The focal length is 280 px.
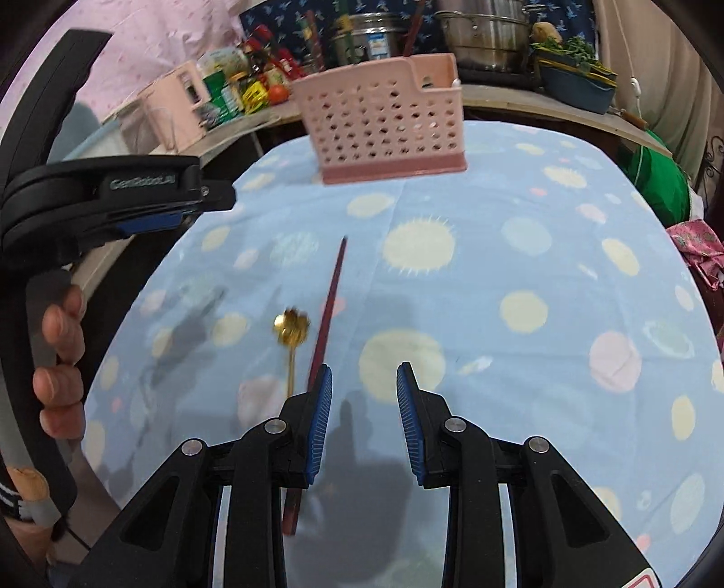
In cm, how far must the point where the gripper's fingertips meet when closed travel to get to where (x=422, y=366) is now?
5.1

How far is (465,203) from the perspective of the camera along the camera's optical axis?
25.3 cm

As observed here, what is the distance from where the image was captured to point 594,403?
119 mm

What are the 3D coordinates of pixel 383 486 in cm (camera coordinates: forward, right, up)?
(12.8, 1.0, -9.8)

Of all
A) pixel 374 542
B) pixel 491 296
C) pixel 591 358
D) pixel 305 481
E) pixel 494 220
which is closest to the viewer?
pixel 305 481

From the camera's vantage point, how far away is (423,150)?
0.933ft

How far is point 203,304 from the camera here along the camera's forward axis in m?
0.248

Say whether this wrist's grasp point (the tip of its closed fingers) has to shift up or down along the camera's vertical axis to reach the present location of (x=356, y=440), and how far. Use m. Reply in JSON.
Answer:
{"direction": "down", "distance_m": 0.041}

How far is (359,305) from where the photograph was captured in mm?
206

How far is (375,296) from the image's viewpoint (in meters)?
0.208

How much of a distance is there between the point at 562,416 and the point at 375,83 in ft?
1.073

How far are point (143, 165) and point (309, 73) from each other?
3.593ft

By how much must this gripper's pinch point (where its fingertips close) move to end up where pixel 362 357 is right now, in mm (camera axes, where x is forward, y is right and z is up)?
(51, -2, 2)

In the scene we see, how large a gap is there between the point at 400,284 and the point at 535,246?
0.122 meters

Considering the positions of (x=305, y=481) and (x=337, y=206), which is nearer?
(x=305, y=481)

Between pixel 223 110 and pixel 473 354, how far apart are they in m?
0.928

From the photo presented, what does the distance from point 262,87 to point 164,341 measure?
98.8 centimetres

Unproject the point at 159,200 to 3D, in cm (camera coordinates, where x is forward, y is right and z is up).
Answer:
(7.5, -7.3, 3.7)

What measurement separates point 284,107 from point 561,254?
825 mm

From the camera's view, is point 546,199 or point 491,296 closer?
point 491,296

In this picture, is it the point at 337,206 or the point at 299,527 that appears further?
the point at 337,206

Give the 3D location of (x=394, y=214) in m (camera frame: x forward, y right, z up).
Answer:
(0.263, 0.030, 0.087)

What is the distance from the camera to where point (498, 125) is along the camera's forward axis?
388 millimetres

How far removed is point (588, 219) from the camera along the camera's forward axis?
0.208m

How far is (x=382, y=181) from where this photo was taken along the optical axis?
12.22 inches

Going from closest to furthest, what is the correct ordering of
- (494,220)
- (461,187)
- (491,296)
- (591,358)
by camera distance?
(591,358) < (491,296) < (494,220) < (461,187)

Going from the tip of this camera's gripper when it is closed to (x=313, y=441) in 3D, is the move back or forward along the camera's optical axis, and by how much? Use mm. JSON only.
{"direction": "back", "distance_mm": 54}
